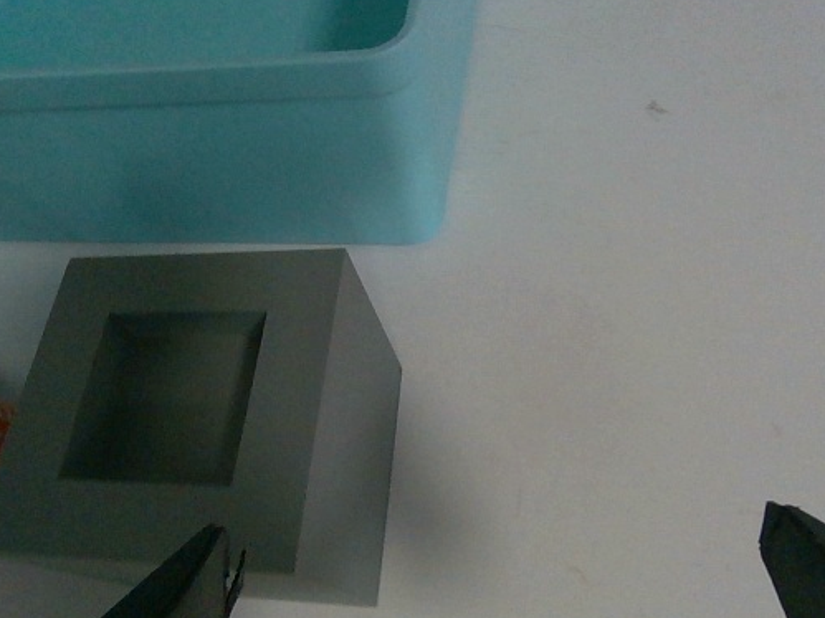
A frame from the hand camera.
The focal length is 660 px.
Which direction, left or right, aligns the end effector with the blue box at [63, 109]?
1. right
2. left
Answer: 2
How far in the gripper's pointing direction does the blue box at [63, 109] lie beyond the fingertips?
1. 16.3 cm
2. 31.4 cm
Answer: 1
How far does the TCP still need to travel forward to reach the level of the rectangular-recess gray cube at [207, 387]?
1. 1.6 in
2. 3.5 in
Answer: 2
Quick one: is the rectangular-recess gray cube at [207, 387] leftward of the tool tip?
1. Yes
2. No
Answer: 1
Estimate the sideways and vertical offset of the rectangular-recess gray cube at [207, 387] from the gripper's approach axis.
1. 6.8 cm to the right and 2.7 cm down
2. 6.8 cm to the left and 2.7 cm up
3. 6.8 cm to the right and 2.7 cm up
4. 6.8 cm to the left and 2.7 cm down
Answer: 4
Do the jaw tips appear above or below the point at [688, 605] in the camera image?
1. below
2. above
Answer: 2
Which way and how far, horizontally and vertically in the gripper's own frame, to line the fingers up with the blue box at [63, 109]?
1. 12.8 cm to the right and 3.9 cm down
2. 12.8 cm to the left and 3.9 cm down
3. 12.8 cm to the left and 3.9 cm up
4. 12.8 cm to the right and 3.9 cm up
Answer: 3
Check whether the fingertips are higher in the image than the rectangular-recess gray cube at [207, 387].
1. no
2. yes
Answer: 1
